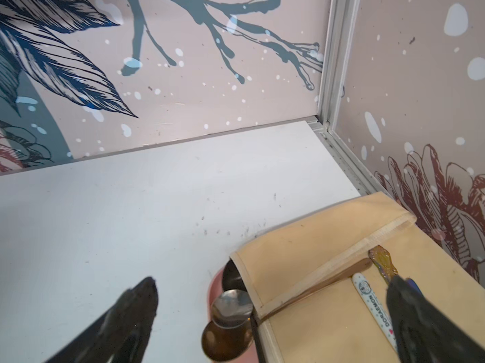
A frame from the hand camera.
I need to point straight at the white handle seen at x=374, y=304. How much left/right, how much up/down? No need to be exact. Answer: right: 114 millimetres / down: 160 millimetres
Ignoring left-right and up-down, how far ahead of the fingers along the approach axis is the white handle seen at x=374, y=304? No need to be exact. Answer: 96 millimetres
